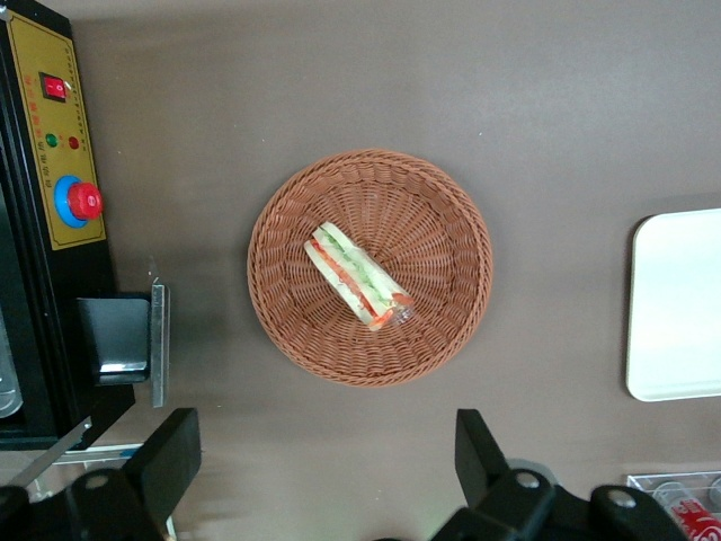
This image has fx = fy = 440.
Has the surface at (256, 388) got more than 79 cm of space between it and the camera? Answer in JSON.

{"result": false}

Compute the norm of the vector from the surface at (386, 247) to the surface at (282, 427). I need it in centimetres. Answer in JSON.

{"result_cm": 31.2}

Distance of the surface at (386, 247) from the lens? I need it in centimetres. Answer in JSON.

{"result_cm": 55.3}

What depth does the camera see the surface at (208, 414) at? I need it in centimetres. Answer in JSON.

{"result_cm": 63.7}

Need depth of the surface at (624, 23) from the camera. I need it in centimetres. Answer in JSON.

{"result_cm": 50.1}

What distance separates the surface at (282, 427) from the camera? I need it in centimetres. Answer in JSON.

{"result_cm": 64.2}

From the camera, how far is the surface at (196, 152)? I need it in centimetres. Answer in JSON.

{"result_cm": 54.3}

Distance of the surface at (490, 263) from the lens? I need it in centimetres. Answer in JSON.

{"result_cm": 51.4}

